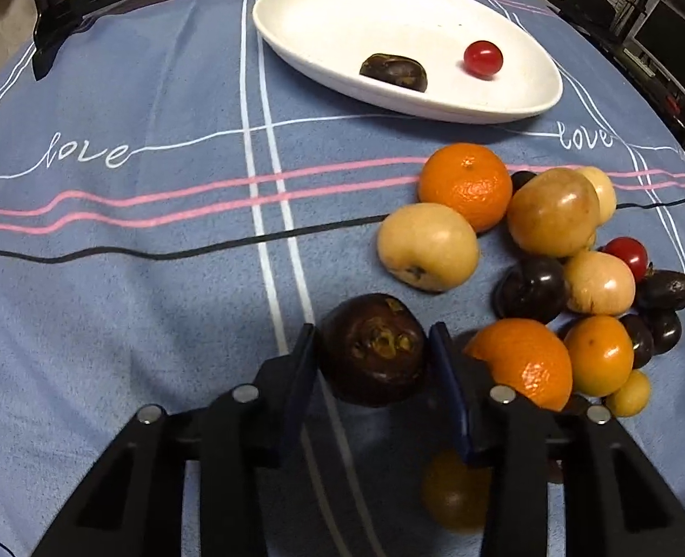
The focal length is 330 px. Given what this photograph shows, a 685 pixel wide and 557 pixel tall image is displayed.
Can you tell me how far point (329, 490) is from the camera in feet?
0.35

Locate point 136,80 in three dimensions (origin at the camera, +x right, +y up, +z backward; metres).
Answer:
(-0.156, 0.138, -0.176)

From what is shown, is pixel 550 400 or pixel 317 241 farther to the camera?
pixel 317 241

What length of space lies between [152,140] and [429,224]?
0.16 metres

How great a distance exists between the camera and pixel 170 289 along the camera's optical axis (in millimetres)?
129

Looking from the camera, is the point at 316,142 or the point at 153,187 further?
the point at 316,142

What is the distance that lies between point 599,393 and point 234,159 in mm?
213

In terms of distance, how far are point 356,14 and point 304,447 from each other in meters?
0.33

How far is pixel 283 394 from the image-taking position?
85 mm

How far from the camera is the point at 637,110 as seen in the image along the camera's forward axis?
24.6 cm

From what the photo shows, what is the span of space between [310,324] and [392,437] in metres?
0.06

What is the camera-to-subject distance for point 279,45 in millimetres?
154

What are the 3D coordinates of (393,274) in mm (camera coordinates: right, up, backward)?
(22, 2, -139)

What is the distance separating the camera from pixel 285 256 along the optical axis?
14.2cm

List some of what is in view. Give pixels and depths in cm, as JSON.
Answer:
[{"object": "dark brown fruit", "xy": [372, 349], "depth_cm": 10.7}]

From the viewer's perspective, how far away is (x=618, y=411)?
0.11m

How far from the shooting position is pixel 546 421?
0.07 m

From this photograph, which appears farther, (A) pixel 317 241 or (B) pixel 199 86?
(B) pixel 199 86
